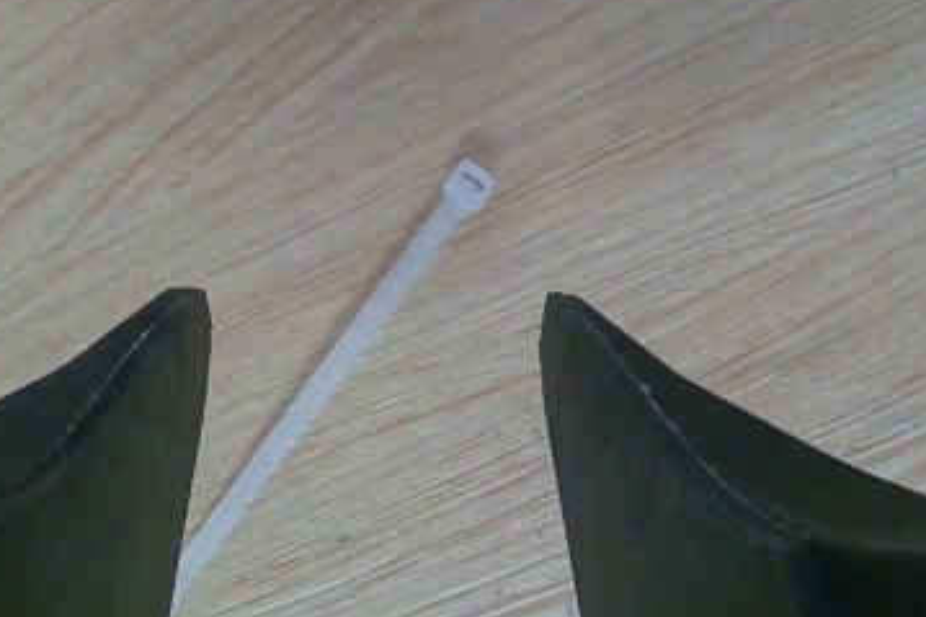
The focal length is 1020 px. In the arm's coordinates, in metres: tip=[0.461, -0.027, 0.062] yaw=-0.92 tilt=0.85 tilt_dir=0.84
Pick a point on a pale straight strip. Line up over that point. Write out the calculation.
Pale straight strip: at (468, 187)
Spot straight below the gripper: (422, 280)
Gap right in the picture ~ 0.009 m
Gap up in the picture ~ 0.017 m
Picture right, in the arm's axes = (cos(yaw), sin(yaw)) = (cos(-0.92), sin(-0.92)) = (0.606, -0.796)
Picture up, in the arm's axes = (-sin(yaw), cos(yaw)) = (0.796, 0.606)
Move = gap right * picture right + gap up * picture up = 0.009 * (0.606, -0.796) + 0.017 * (0.796, 0.606) = (0.019, 0.003) m
Target = tip + move = (0.461, -0.027) + (0.019, 0.003) = (0.480, -0.024) m
Distance to move = sqrt(0.019**2 + 0.003**2) = 0.019 m
Lined up already (within 0.02 m)? 0.019 < 0.02, so yes
